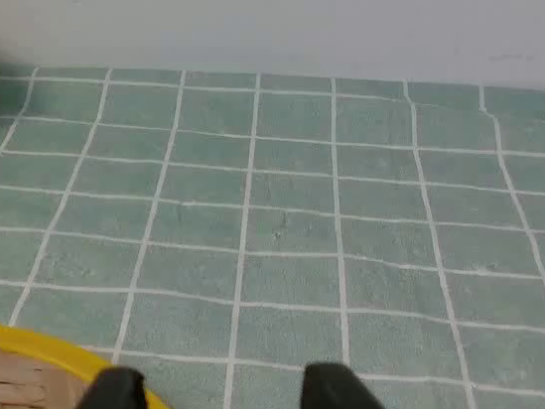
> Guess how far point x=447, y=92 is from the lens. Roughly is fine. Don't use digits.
fifty-eight centimetres
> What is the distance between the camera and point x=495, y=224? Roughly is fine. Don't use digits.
forty-five centimetres
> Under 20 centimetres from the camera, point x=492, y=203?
no
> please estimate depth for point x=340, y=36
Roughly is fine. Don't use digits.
fifty-seven centimetres
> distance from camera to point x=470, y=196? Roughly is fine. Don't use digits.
forty-seven centimetres
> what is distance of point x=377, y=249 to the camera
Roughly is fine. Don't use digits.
forty-three centimetres
